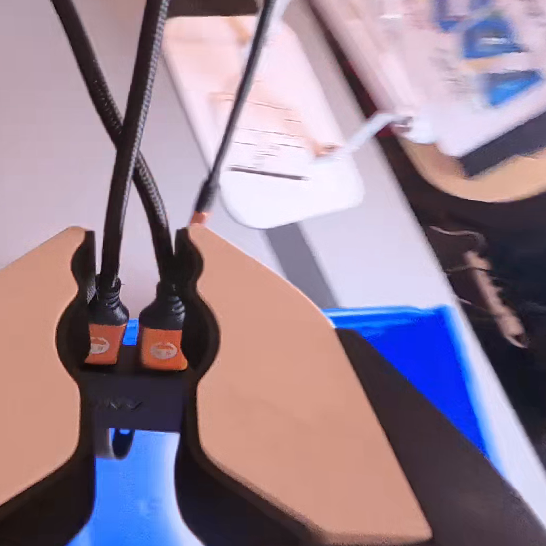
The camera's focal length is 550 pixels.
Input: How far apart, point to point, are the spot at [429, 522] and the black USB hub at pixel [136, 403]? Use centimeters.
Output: They're about 8.6 centimeters apart.
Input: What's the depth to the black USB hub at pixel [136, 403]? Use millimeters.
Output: Roughly 139 millimeters.
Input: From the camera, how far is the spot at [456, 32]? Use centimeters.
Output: That's 38.2 centimeters.
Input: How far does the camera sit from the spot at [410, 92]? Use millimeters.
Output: Depth: 396 millimeters.
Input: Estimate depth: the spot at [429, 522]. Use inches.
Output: I'd estimate 2.8 inches.
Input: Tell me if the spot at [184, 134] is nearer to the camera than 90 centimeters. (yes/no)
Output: yes
